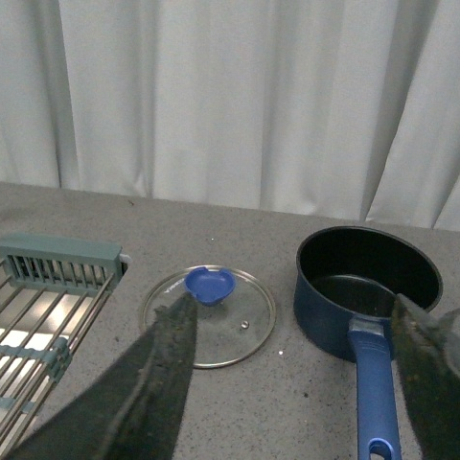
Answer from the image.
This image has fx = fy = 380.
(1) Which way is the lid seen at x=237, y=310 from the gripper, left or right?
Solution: Left.
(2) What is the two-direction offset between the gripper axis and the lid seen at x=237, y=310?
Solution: Left 3.2 centimeters, down 26.8 centimeters.
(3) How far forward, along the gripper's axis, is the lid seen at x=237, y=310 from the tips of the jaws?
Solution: 30.5 centimeters.
